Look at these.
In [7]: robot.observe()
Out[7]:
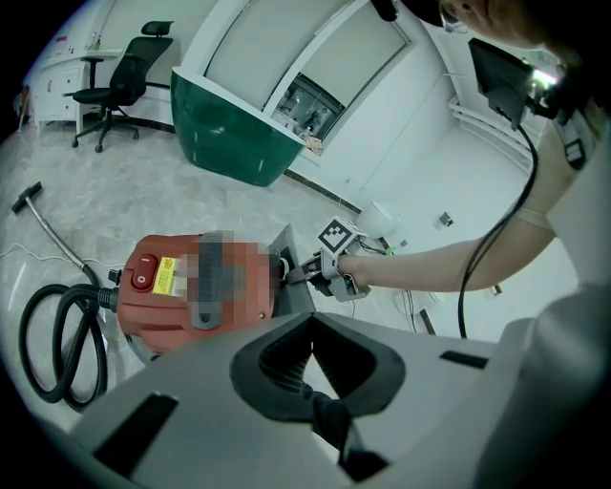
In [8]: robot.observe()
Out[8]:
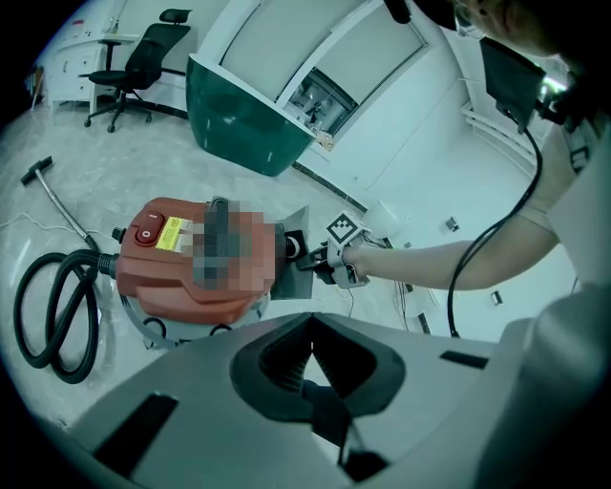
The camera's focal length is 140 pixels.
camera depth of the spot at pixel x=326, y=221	1.44 m.
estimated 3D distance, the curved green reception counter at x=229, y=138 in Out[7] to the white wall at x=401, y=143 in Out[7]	2.23 m.
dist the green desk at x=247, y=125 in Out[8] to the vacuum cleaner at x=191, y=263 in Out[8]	1.11 m.
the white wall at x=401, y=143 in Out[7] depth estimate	1.67 m.
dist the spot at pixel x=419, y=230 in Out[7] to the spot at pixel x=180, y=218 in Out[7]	2.64 m.
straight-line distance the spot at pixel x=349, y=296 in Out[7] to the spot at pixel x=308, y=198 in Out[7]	1.62 m.
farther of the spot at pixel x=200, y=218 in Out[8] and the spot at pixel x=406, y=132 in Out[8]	The spot at pixel x=406, y=132 in Out[8].
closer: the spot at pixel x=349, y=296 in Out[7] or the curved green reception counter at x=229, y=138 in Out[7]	The spot at pixel x=349, y=296 in Out[7].
